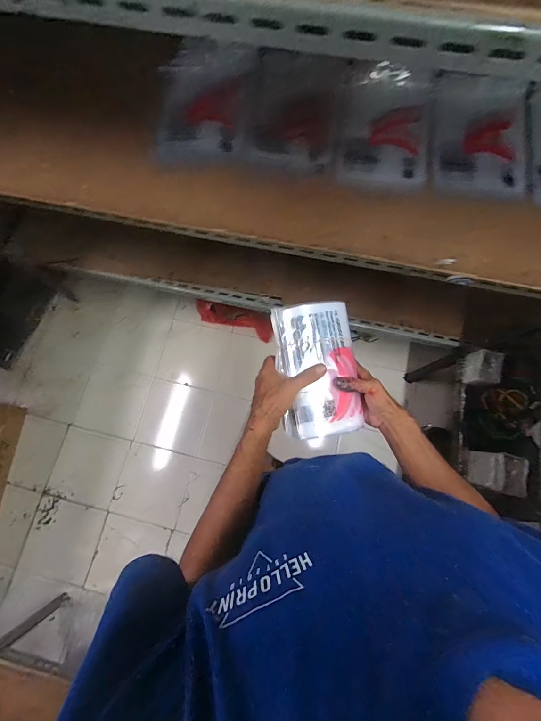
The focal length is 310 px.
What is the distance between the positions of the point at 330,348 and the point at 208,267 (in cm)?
71.7

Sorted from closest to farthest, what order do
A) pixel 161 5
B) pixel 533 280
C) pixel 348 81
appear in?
pixel 161 5, pixel 533 280, pixel 348 81

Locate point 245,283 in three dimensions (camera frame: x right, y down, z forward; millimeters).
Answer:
(-87, -265, 1076)

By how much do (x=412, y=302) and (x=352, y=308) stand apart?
0.642 feet

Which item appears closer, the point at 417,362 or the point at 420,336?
the point at 420,336

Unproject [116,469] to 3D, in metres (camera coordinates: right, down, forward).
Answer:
(-0.671, 0.476, 1.366)

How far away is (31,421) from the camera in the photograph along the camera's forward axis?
1.406m

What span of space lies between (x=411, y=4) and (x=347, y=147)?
0.427 m

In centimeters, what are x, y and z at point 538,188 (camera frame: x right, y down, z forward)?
(60.2, -38.6, 70.3)

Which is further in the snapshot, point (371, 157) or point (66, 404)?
point (66, 404)

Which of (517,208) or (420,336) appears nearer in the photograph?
(517,208)

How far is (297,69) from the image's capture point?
0.725 meters

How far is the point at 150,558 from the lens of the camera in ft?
0.955

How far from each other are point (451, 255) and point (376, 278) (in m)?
0.382

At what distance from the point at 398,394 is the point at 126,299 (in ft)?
4.466

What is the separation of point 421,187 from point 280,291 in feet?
1.693

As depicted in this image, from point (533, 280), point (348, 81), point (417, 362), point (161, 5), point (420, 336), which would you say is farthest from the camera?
point (417, 362)

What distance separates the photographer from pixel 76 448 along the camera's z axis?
1.391 m

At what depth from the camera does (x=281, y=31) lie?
335 millimetres

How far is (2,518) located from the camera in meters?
1.312

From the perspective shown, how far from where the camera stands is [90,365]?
1.514 metres

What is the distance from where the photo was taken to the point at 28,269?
4.322 ft

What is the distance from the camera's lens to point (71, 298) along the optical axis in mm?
1491
